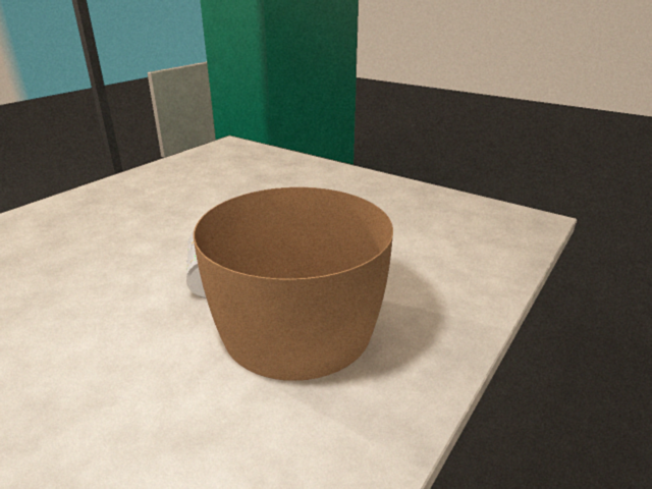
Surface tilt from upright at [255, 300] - 2 deg
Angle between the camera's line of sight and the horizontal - 29 deg
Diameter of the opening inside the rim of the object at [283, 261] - 24 centimeters
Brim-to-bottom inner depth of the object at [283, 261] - 16 centimeters
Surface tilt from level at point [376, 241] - 86 deg
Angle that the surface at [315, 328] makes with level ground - 84 deg
